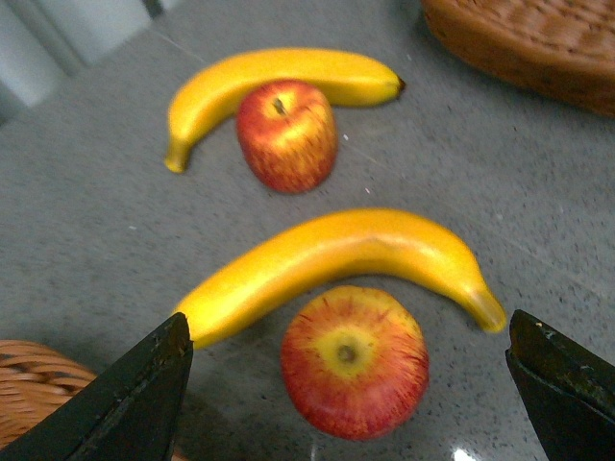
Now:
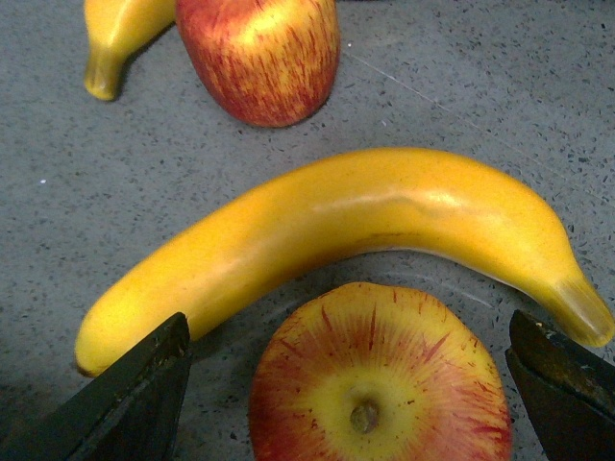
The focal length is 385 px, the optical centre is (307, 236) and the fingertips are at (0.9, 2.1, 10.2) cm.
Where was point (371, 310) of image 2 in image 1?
[350, 296]
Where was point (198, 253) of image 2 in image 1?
[247, 271]
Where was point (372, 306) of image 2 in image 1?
[351, 295]
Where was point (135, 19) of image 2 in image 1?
[201, 122]
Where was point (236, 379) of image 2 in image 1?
[265, 359]
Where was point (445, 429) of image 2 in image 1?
[387, 356]
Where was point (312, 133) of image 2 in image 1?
[319, 197]
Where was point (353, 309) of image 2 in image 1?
[340, 296]
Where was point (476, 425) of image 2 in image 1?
[404, 355]
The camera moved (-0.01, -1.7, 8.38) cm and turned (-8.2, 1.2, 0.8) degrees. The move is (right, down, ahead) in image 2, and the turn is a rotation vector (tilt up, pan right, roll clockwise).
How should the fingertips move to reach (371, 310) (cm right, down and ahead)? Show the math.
Match in image 1: (350, 296)
Lens distortion: small
With the camera's turn undone = (350, 296) rotated by (8.2, -1.2, -0.8) degrees = (342, 240)
Disparity in y = 240 - 310 = -70 px
Pixels from centre = 240 - 236 = 4 px
Depth = (focal length * move down - pixels from centre * move ahead) / disparity = (385 * (-1.7) - 4 * 8.38) / (-70) = (-654.5 - 33.52) / (-70) = -688.02 / (-70) = 9.8 cm
Right of the camera = (x - centre x) * depth / focal length = (371 - 307) * 9.8 / 385 = 1.6 cm
Down from the camera = (y - centre y) * depth / focal length = (310 - 236) * 9.8 / 385 = 1.9 cm
Offset = (right, down, depth) - fingertips = (1.6, 1.9, 9.8) - (0.9, 2.1, 10.2) = (0.7, -0.2, -0.4) cm
Between the fingers? yes
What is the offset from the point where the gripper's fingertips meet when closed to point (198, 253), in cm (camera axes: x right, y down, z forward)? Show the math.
Match in image 1: (247, 271)
Lens distortion: small
With the camera's turn undone = (247, 271) rotated by (8.2, -1.2, -0.8) degrees = (239, 217)
Disparity in x = 239 - 198 = 41 px
Pixels from centre = 239 - 307 = -68 px
Depth = (focal length * move right - pixels from centre * move ahead) / disparity = (385 * (-0.01) - (-68) * 8.38) / 41 = (-3.85 - (-569.84)) / 41 = 565.99 / 41 = 13.8 cm
Right of the camera = (x - centre x) * depth / focal length = (198 - 307) * 13.8 / 385 = -3.9 cm
Down from the camera = (y - centre y) * depth / focal length = (253 - 236) * 13.8 / 385 = 0.6 cm
Offset = (right, down, depth) - fingertips = (-3.9, 0.6, 13.8) - (0.9, 2.1, 10.2) = (-4.8, -1.5, 3.6) cm
Between the fingers? no
